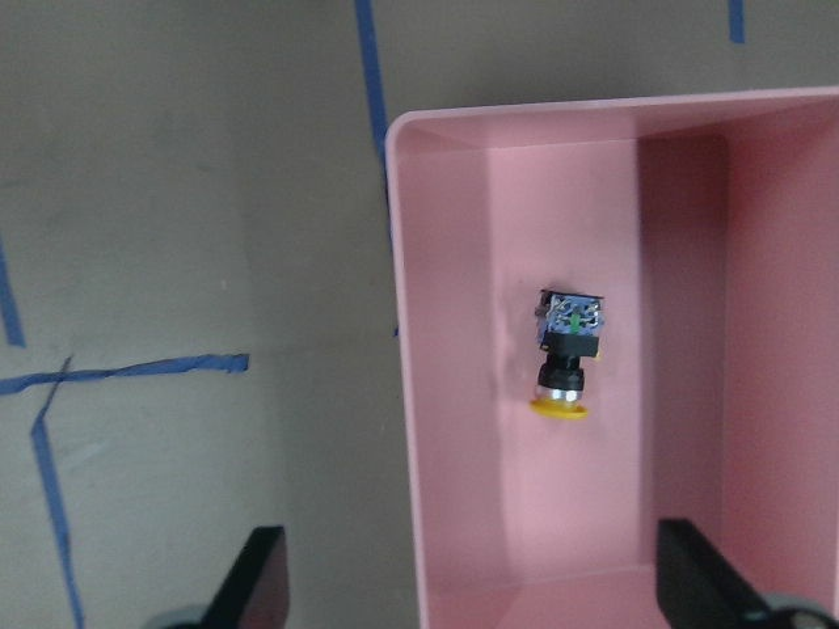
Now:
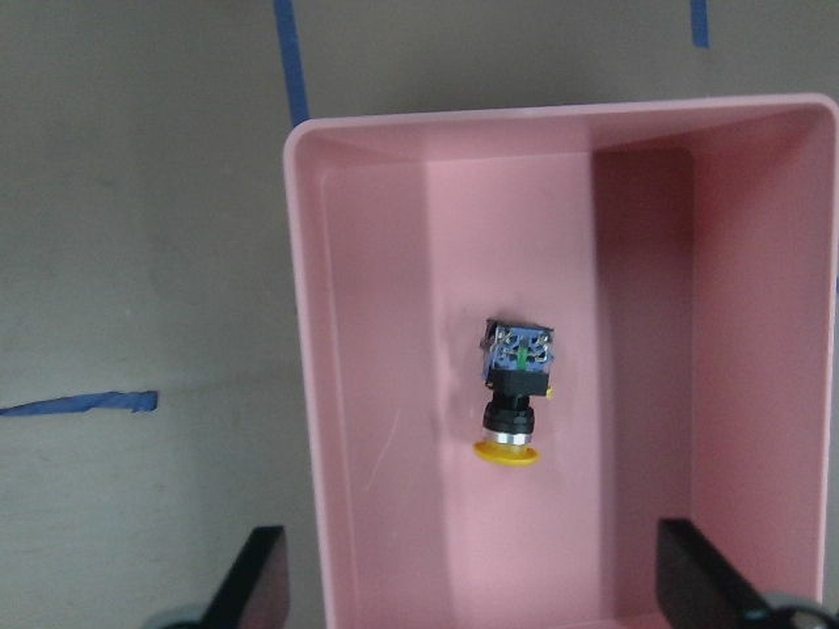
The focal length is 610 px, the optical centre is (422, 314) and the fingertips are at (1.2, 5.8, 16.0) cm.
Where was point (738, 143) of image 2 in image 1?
[770, 131]
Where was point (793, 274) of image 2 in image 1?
[820, 251]
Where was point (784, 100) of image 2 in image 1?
[813, 92]
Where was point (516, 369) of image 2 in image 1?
[570, 332]
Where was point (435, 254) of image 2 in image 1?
[496, 231]
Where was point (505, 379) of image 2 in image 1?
[559, 341]
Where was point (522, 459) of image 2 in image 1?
[574, 412]
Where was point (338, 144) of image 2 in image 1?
[426, 133]
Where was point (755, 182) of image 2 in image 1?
[785, 167]
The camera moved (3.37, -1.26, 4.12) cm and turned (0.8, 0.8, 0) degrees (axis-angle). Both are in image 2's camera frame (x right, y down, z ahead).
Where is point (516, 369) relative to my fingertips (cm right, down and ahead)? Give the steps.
Same point in image 1: (570, 332)
Lens distortion: small
Without the rotation = (570, 332) rotated by (-0.8, -0.8, 0) degrees = (561, 340)
Shift in x = 561 - 516 = 45 px
Pixels from centre = 561 - 422 = 139 px
Depth = (focal length × move right - pixels from centre × move ahead) / shift = (610 × 3.37 - 139 × 4.12) / 45 = (2055.7 - 572.68) / 45 = 1483.02 / 45 = 33.0 cm
Right of the camera = (x - centre x) × depth / focal length = (516 - 422) × 33.0 / 610 = 5.1 cm
Down from the camera = (y - centre y) × depth / focal length = (369 - 314) × 33.0 / 610 = 3.0 cm
From the fingertips = (right, down, depth) - fingertips = (5.1, 3.0, 33.0) - (1.2, 5.8, 16.0) = (3.9, -2.8, 17.0) cm
Would closing now pinch that exact spot? no
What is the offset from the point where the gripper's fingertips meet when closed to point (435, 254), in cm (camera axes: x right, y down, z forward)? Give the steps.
Same point in image 1: (496, 231)
Lens distortion: small
Without the rotation = (496, 231) rotated by (-0.8, -0.8, 0) degrees = (487, 240)
Shift in x = 487 - 435 = 52 px
Pixels from centre = 487 - 422 = 65 px
Depth = (focal length × move right - pixels from centre × move ahead) / shift = (610 × 3.37 - 65 × 4.12) / 52 = (2055.7 - 267.8) / 52 = 1787.9 / 52 = 34.4 cm
Right of the camera = (x - centre x) × depth / focal length = (435 - 422) × 34.4 / 610 = 0.7 cm
Down from the camera = (y - centre y) × depth / focal length = (254 - 314) × 34.4 / 610 = -3.4 cm
From the fingertips = (right, down, depth) - fingertips = (0.7, -3.4, 34.4) - (1.2, 5.8, 16.0) = (-0.5, -9.2, 18.4) cm
Would closing now pinch that exact spot? no
